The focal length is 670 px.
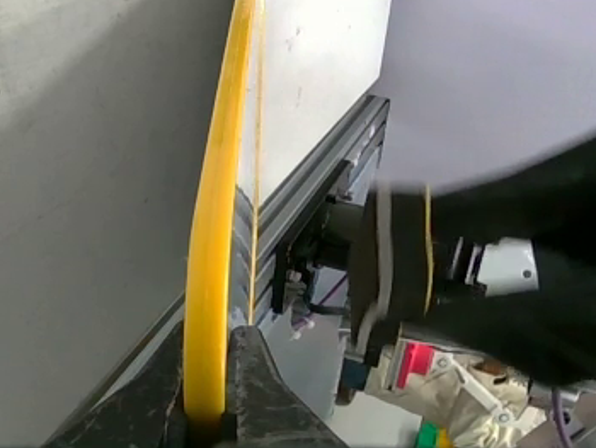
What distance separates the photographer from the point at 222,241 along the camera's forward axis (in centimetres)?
9.8

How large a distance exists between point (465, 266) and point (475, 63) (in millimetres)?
383

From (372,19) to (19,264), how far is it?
51.9cm

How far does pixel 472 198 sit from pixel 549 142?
64.0 centimetres

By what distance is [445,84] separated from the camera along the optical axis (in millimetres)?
818

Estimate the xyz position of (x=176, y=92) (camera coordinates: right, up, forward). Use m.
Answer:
(-0.054, 0.057, 0.294)

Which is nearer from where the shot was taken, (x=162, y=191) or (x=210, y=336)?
(x=210, y=336)

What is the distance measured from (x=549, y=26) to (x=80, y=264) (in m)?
0.663

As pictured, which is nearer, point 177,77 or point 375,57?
point 177,77

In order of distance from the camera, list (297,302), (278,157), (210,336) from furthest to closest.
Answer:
(297,302), (278,157), (210,336)

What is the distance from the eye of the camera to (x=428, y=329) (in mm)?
212

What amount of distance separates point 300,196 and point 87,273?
0.308m

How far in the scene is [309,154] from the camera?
0.545 m

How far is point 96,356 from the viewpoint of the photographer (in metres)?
0.274

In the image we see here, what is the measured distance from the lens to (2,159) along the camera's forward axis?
191mm

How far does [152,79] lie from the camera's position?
270 millimetres

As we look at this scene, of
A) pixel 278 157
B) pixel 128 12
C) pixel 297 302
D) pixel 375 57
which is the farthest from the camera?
pixel 375 57

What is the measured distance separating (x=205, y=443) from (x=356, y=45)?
0.562 meters

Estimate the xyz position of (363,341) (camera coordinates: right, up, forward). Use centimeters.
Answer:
(2.2, -4.0, 22.8)

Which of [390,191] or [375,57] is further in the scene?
[375,57]

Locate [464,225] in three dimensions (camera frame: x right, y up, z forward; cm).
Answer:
(5.7, -0.1, 23.7)

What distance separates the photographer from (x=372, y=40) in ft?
2.234

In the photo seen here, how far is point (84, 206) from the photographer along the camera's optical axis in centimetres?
24.0
